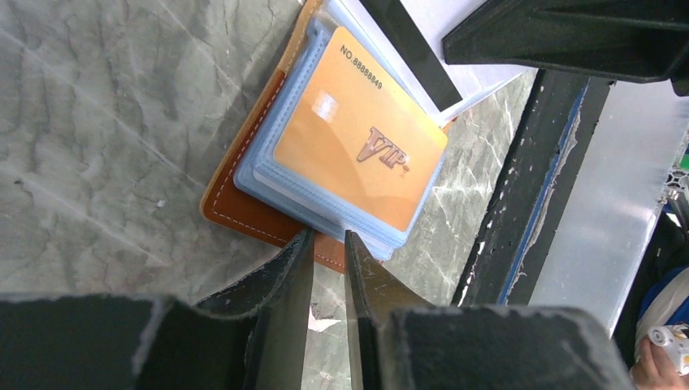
How much farther the spot at pixel [556, 231] is than the spot at pixel [37, 269] from the camera: 225 mm.
Relative to the camera, the spot at pixel [554, 150] sits at a depth of 289 mm.
The image puts the spot at pixel [182, 162] at a depth of 121 mm.
